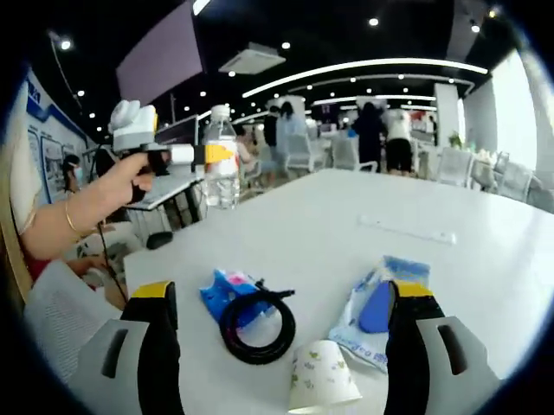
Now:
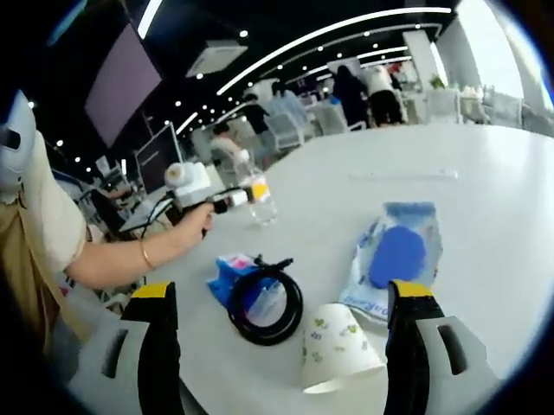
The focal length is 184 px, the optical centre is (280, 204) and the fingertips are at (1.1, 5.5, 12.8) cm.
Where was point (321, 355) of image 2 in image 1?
[312, 383]
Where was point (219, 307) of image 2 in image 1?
[210, 318]
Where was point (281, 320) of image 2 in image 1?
[273, 344]
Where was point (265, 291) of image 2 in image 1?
[261, 315]
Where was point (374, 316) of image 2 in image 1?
[358, 356]
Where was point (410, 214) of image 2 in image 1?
[406, 271]
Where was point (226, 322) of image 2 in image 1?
[216, 336]
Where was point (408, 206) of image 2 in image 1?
[406, 263]
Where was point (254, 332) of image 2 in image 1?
[243, 350]
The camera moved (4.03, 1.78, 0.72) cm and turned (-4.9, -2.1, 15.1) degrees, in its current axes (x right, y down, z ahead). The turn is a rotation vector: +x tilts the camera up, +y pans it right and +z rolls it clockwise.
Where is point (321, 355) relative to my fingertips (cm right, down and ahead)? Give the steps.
Same point in image 1: (312, 383)
Lens distortion: too large to triangulate
Depth by eye ≈ 10.4 cm
Right of the camera ≈ 3.1 cm
Down from the camera ≈ 11.8 cm
Offset = (right, down, depth) - fingertips = (3.1, 11.8, 10.4) - (1.1, 5.5, 12.8) = (2.0, 6.3, -2.4) cm
Between the fingers? no
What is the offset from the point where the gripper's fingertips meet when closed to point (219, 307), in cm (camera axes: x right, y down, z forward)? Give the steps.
Same point in image 1: (210, 318)
Lens distortion: significant, but it mostly cancels in the depth
With the camera's turn undone = (210, 318) rotated by (4.9, 2.1, -15.1) degrees = (249, 309)
Parallax in x = 249 - 219 = 30 px
Pixels from centre = 249 - 280 = -31 px
Depth = (focal length · move right - pixels from centre · move ahead) / parallax = (184 · 4.03 - (-31) · 0.72) / 30 = (741.52 - (-22.32)) / 30 = 763.84 / 30 = 25.5 cm
Right of the camera ≈ -10.0 cm
Down from the camera ≈ 17.0 cm
Offset = (right, down, depth) - fingertips = (-10.0, 17.0, 25.5) - (1.1, 5.5, 12.8) = (-11.1, 11.5, 12.7) cm
Between the fingers? no
